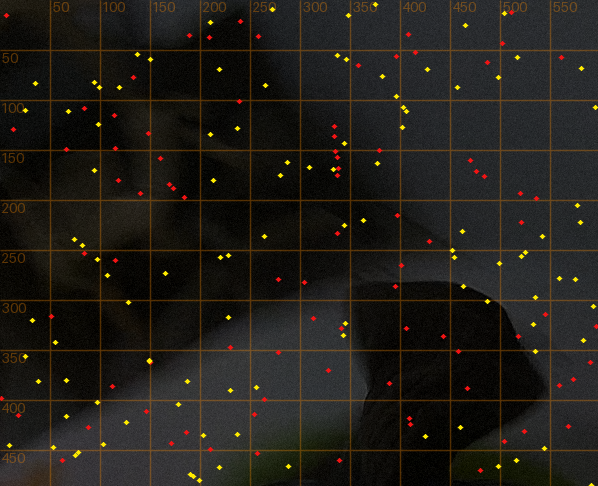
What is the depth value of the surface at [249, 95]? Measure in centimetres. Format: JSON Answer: {"value_cm": 142.8}
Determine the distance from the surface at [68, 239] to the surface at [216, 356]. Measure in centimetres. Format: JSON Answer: {"value_cm": 89.9}
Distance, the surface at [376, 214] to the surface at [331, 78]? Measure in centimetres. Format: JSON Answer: {"value_cm": 38.3}
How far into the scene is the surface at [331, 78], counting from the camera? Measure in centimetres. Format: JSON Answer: {"value_cm": 114.3}
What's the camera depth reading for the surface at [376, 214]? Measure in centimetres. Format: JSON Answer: {"value_cm": 140.4}
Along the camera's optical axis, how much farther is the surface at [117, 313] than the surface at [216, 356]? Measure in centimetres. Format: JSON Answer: {"value_cm": 123.5}
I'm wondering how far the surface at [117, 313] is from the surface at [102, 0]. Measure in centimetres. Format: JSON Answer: {"value_cm": 87.6}
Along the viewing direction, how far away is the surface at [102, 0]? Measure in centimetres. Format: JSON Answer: {"value_cm": 84.1}
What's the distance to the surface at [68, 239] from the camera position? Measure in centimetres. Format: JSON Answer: {"value_cm": 107.8}
